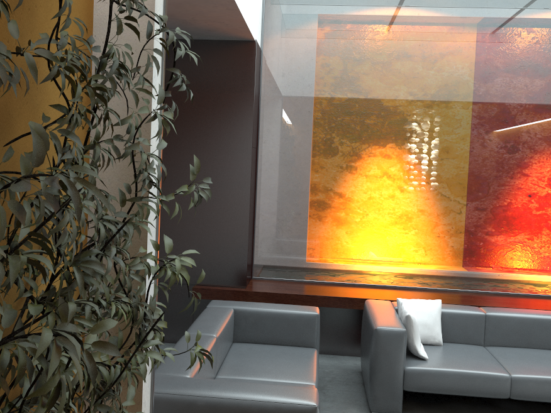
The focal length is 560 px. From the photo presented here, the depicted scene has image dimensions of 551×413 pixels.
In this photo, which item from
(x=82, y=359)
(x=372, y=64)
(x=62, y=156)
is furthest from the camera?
(x=372, y=64)

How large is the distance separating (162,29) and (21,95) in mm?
527

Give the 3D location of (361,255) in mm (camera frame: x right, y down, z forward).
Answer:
(896, 511, 5844)

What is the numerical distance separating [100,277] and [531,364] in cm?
370

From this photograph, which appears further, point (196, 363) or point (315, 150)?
point (315, 150)

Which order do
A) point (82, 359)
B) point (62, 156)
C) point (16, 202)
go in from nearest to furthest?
point (16, 202)
point (82, 359)
point (62, 156)

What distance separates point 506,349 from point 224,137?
3.12m

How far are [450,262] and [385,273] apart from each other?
0.67 meters

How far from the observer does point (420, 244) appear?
19.0ft

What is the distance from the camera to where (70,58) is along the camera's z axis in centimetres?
149

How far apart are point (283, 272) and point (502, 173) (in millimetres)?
2451

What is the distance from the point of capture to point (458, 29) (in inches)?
221

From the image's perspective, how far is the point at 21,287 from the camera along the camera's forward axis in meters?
1.44

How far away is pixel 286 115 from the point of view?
5.81 meters

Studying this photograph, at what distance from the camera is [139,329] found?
1922 millimetres

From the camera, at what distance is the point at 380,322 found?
167 inches

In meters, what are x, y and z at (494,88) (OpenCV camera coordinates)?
(2.21, -1.19, 5.63)

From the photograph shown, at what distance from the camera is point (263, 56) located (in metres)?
5.79

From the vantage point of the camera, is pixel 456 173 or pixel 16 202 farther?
pixel 456 173

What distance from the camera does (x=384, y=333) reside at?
4.09 metres

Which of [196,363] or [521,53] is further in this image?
[521,53]

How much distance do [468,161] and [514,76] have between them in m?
0.95

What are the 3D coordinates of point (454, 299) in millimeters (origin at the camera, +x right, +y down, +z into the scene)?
(1727, 898, 5423)
